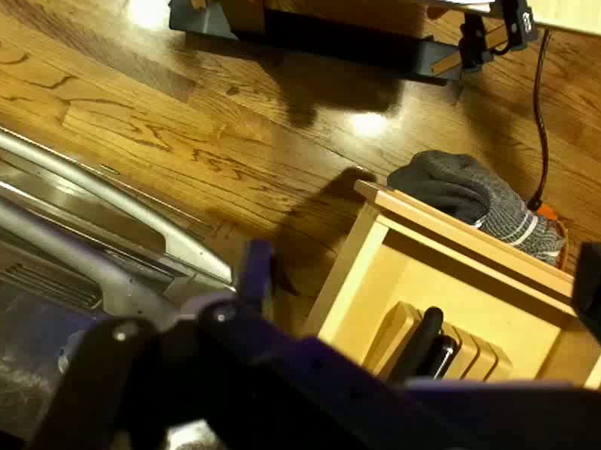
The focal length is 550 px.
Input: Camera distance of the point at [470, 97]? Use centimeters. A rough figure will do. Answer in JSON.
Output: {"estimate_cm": 139}
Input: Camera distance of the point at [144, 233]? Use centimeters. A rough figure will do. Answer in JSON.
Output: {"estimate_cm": 83}
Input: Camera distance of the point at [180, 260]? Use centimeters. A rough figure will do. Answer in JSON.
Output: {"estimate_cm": 82}
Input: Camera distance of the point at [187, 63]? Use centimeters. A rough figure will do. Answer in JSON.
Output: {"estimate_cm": 133}
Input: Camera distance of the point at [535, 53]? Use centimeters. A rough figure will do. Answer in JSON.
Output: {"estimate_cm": 138}
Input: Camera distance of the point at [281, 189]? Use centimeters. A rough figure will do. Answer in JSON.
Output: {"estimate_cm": 138}
